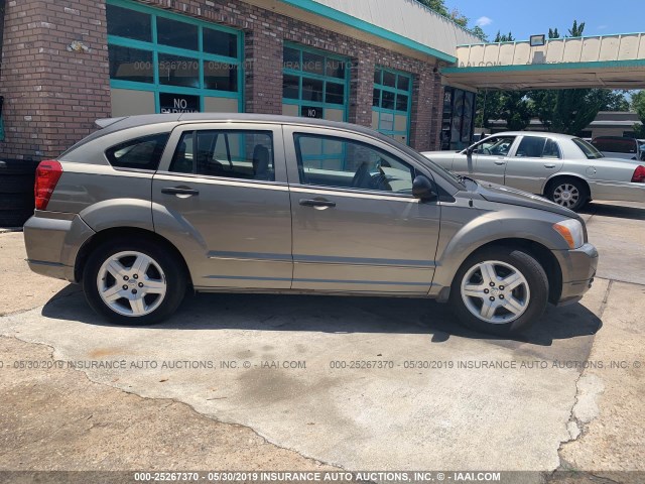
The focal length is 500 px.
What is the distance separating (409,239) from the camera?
13.1 feet

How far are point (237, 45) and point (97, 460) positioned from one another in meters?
9.35

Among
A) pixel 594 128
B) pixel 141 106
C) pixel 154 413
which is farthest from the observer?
pixel 594 128

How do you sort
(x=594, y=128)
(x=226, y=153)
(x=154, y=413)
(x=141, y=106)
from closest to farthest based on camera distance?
1. (x=154, y=413)
2. (x=226, y=153)
3. (x=141, y=106)
4. (x=594, y=128)

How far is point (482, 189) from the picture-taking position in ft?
14.4

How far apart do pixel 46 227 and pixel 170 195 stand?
1.04 meters

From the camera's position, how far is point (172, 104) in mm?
9039

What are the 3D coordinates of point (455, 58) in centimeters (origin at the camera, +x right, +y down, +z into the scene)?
(475, -655, 1786)

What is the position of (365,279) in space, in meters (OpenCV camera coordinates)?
(0.35, 0.31, 4.06)

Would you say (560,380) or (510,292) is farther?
(510,292)

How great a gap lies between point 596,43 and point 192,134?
1601cm

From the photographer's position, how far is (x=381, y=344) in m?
3.90

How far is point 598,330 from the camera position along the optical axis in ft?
14.4

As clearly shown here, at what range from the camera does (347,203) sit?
3.96 meters

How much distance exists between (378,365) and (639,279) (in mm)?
4157

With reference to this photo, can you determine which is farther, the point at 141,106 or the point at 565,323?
the point at 141,106

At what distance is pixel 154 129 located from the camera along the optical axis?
13.2 feet

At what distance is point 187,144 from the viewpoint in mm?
4012

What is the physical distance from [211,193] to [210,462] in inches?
82.3

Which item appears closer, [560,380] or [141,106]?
[560,380]

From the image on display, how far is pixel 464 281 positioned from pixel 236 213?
1.93 meters

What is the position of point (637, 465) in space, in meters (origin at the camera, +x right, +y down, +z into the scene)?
(1.61, 1.14, 2.55)

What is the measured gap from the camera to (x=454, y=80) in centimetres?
1925
